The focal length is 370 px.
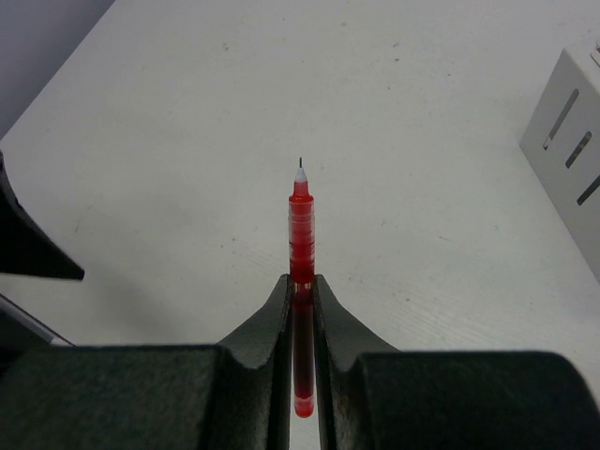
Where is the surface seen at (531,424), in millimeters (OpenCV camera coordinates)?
(19, 16, 30)

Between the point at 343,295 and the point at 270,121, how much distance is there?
25.3 cm

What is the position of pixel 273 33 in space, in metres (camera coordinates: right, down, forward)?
(-0.051, -0.298, 0.553)

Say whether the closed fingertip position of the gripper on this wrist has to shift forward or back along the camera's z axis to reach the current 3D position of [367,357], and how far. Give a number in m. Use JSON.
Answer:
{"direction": "back", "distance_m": 0.115}

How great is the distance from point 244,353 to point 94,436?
4.6 cm

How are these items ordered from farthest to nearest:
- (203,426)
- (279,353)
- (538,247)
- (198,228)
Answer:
(198,228) → (538,247) → (279,353) → (203,426)

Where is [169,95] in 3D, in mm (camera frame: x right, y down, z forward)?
(-208, -204, 551)

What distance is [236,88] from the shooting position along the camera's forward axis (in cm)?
52.4

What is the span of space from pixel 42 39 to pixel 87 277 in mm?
479

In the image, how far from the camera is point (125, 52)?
0.618 metres

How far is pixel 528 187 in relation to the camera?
37.5 cm

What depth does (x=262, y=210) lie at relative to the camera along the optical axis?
0.436 metres

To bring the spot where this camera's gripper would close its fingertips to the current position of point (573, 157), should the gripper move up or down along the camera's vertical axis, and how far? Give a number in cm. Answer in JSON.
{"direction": "up", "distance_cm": 8.0}

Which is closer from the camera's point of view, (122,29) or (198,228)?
(198,228)

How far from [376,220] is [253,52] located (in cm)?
33.3

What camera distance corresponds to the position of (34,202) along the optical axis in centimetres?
52.8

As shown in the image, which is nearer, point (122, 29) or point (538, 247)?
point (538, 247)

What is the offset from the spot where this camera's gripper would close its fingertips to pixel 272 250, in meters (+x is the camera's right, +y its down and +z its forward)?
(-0.038, 0.004, 0.263)

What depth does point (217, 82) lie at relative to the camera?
53.7 centimetres

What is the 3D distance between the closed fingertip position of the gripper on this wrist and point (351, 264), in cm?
24.2

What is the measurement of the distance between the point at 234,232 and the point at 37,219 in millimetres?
308

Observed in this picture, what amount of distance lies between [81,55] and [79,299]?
0.457 m

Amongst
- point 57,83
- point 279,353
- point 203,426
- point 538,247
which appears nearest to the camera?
point 203,426

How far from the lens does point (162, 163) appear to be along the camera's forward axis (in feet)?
1.641

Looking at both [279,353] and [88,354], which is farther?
[279,353]

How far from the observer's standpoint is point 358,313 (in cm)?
36.5

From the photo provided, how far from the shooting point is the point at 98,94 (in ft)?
1.937
